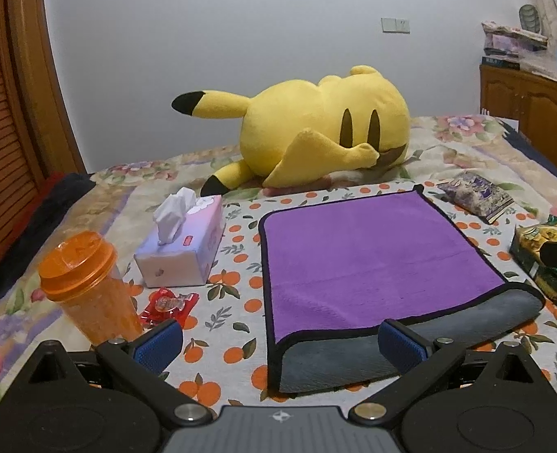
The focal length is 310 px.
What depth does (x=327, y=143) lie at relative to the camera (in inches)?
21.33

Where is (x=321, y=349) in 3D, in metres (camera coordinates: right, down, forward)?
(0.037, 0.107, 0.249)

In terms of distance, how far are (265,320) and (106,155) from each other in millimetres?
1812

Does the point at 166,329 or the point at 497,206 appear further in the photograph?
the point at 497,206

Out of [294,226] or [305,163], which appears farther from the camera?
[305,163]

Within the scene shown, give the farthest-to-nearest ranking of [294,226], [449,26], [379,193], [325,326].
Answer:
[449,26]
[379,193]
[294,226]
[325,326]

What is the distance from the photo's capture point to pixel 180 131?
1.64 meters

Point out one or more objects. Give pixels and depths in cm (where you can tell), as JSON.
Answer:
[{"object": "tissue box", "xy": [181, 246], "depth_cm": 36.5}, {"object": "orange-print cloth", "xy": [239, 336], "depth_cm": 30.2}, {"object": "yellow plush toy", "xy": [321, 131]}, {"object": "purple towel", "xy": [366, 254], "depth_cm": 38.6}, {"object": "grey underside", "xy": [344, 362], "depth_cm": 23.9}, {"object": "red candy wrapper", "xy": [167, 306], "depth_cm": 33.4}]

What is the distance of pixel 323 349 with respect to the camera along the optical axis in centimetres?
24.9

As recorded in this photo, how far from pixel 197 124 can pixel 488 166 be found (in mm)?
1468

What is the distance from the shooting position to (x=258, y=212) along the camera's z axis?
1.764ft

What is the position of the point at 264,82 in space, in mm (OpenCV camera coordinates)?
(-75, -791, 1535)

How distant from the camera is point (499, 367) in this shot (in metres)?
0.07

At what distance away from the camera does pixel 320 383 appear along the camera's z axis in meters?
0.23

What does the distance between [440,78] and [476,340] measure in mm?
1811

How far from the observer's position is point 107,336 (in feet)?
0.81

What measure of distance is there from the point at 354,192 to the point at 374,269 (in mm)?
231

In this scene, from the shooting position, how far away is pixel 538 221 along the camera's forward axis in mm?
390
